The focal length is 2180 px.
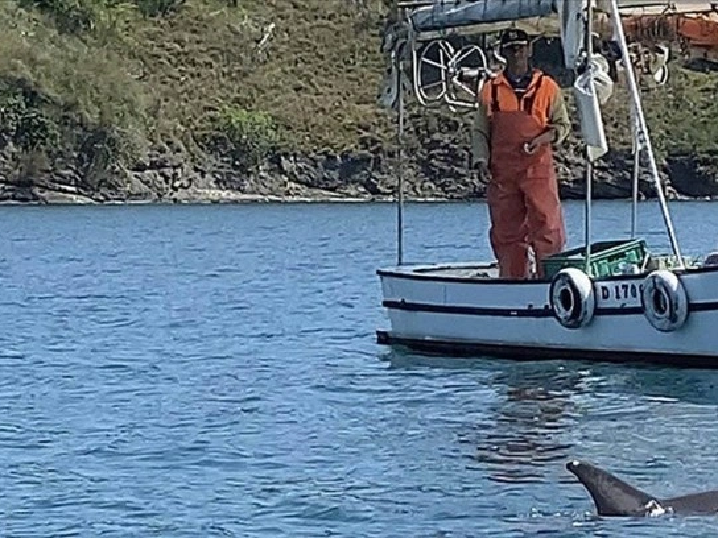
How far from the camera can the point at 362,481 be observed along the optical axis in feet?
52.5

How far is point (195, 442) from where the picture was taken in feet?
60.1

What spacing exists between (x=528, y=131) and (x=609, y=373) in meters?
2.60

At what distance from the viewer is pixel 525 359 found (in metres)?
22.2

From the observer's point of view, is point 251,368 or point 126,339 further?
point 126,339

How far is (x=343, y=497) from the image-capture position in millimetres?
15358

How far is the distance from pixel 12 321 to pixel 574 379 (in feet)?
43.9

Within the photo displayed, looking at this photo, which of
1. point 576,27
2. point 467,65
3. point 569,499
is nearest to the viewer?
point 569,499

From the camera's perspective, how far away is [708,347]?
66.5 feet

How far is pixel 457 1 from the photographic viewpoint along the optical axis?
77.2 feet

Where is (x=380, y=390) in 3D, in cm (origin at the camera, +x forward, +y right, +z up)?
(2161, 22, -121)

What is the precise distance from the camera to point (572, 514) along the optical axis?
1381cm

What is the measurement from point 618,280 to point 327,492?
597cm

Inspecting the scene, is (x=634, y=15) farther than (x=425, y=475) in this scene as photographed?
Yes

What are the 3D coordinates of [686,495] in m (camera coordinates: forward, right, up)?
(13.96, 2.11, -1.45)

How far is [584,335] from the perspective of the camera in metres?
21.3

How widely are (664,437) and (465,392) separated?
377cm

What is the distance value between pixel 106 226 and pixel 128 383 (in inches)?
1791

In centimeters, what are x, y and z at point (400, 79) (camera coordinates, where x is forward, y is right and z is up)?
(2485, 47, 216)

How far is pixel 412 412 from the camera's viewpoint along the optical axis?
65.3ft

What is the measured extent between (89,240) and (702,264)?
39.5 meters

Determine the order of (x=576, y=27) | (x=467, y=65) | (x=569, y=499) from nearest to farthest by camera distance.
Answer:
(x=569, y=499)
(x=576, y=27)
(x=467, y=65)

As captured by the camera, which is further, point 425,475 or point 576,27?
point 576,27
